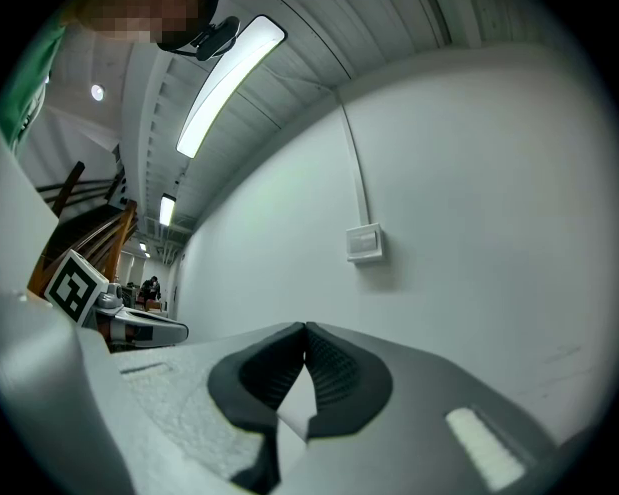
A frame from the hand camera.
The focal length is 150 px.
Q1. Range to pixel (242, 275)?
[A] 140.6 centimetres [B] 76.6 centimetres [C] 41.8 centimetres [D] 257.8 centimetres
A1. B

Q2. Depth reading at pixel (388, 311)?
[A] 20.2 centimetres [B] 31.4 centimetres
A2. B

Q3. Estimate the camera's range to pixel (381, 183).
[A] 41.7 centimetres [B] 72.1 centimetres [C] 124.9 centimetres [D] 216.2 centimetres
A3. A

Q4. Who is nearer to the camera, pixel (192, 323) or pixel (397, 175)?
[A] pixel (192, 323) [B] pixel (397, 175)
A4. B

